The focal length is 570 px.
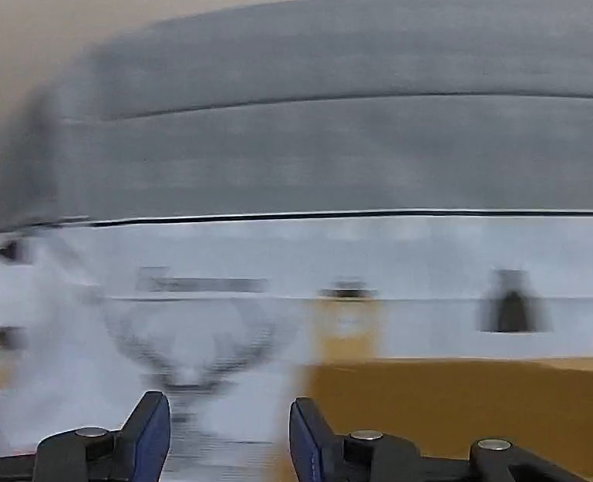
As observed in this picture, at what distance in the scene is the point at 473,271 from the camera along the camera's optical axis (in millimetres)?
537

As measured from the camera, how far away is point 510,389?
0.360m

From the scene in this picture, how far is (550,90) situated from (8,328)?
583 millimetres

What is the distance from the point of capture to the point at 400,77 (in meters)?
0.566

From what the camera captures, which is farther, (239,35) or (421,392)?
(239,35)

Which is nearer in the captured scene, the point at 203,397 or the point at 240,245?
the point at 203,397

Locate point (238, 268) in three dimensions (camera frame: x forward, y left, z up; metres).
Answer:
(0.580, 0.059, -0.028)

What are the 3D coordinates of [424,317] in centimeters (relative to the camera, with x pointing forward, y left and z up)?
(53.5, -12.3, -7.1)

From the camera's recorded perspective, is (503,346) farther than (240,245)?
No

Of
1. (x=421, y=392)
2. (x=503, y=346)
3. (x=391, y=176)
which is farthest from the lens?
(x=391, y=176)

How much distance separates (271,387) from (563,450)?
0.275m

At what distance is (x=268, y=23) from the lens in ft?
1.943

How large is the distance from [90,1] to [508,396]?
0.766 m

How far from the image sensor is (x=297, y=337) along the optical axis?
54.9 centimetres

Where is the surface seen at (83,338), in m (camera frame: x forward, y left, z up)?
(0.585, 0.230, -0.105)

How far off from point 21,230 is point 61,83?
0.179 m

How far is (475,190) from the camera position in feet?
1.816

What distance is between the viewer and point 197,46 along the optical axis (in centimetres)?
60.8

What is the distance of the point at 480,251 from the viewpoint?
0.540 metres

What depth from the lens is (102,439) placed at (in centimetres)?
9.9

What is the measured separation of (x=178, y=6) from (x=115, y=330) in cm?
46.0

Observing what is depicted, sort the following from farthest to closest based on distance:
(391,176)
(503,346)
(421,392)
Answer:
(391,176), (503,346), (421,392)

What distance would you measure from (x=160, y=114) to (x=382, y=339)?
1.115 feet
